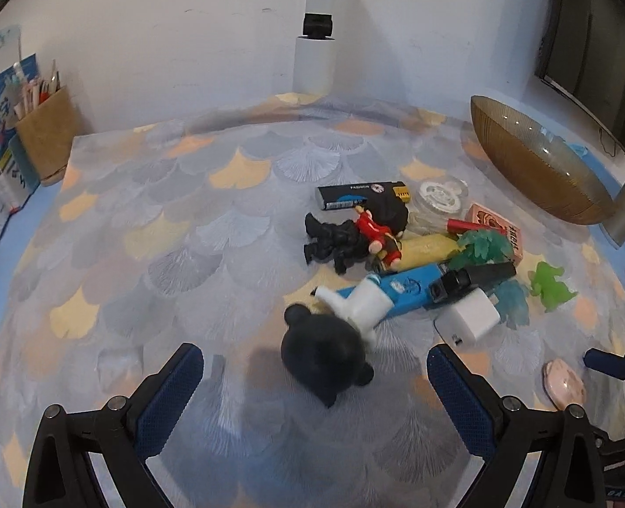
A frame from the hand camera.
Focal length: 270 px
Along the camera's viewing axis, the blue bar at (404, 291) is 6.1 inches out.
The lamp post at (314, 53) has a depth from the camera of 9.2 inches.
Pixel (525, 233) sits 8.6 inches from the camera.
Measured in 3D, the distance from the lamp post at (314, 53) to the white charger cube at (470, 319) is 11.3 inches.
